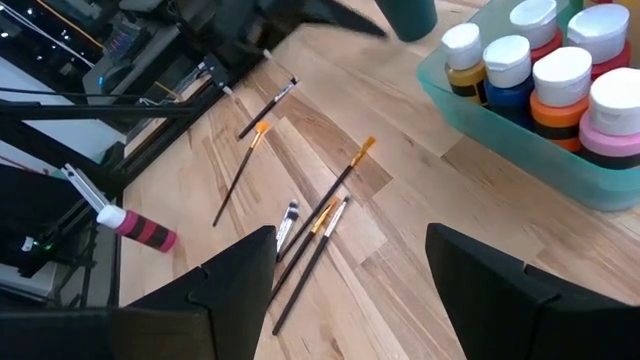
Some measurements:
Lining up the fingers on the white cap at (461, 38) means moving them 3 in to the right and 3 in up.
The remaining forward travel before the fingers are even with the white cap at (461, 38) is 6 in.
